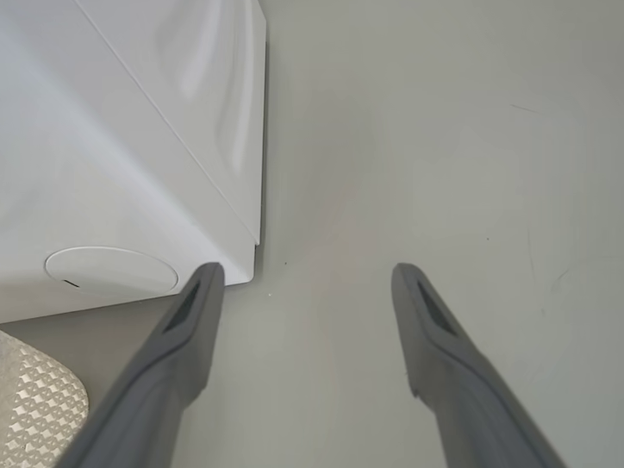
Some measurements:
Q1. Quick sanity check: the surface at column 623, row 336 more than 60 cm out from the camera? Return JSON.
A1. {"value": false}

